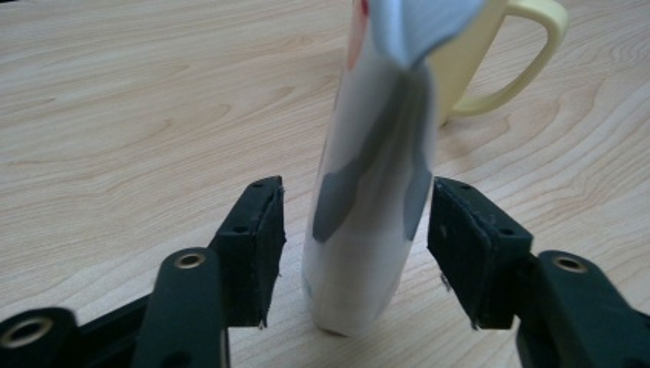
Less than 30 in between the lens and the spot at pixel (71,39)? Reply YES or NO.
YES.
Less than 1.6 in between the lens and the spot at pixel (361,273)? Reply YES or NO.
NO.
Less than 8 in between the lens and the spot at pixel (408,327)? Reply YES or NO.
YES.
Less than 6.2 in between the lens and the spot at pixel (627,160)? Reply YES or NO.
NO.
Less than 16 in between the lens and the spot at pixel (515,174)? Reply YES or NO.
YES.
Less than 7 in between the lens and the spot at pixel (489,307)? Reply YES or NO.
YES.
Let me know the depth of the spot at pixel (29,94).
9.7 in.
how far apart the spot at pixel (627,160) and the spot at pixel (515,174)
3.2 in.
